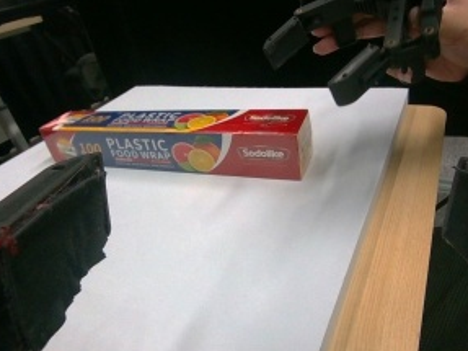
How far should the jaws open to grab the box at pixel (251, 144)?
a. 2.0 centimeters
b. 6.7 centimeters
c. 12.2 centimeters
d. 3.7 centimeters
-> b.
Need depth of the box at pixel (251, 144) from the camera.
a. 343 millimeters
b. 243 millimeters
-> a.
